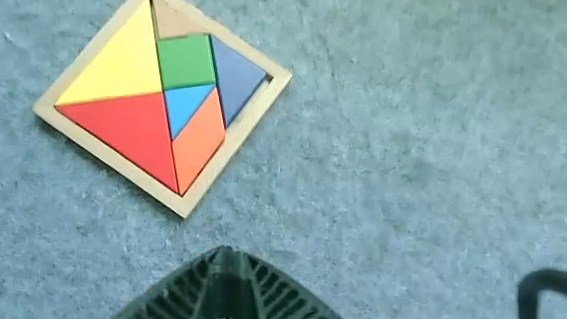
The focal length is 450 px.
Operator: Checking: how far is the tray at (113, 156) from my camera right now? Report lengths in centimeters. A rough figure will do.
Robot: Roughly 29 cm
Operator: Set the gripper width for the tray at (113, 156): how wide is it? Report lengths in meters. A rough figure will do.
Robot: Roughly 0.12 m
